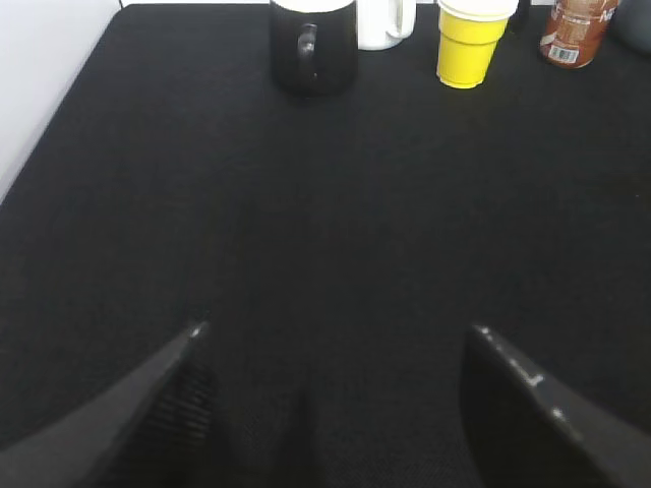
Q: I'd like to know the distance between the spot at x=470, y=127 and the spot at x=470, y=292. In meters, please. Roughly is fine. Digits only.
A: 0.18
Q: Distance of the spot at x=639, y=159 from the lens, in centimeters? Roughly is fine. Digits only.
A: 42
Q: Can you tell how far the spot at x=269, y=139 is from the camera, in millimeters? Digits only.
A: 438
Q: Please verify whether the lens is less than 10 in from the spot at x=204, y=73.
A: No.
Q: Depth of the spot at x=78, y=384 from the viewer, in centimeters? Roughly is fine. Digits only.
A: 29
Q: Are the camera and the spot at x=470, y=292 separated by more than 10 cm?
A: Yes.
